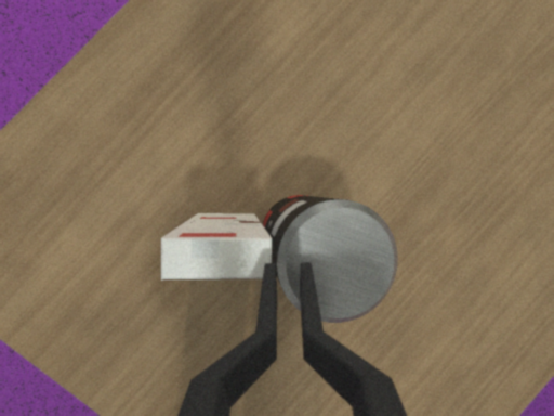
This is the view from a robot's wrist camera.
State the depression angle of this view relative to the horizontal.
about 82 degrees
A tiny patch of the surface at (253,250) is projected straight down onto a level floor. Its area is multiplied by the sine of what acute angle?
about 90 degrees
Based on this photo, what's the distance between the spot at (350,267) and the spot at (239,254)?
about 6 centimetres
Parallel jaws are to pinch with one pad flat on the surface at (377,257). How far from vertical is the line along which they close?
about 0 degrees
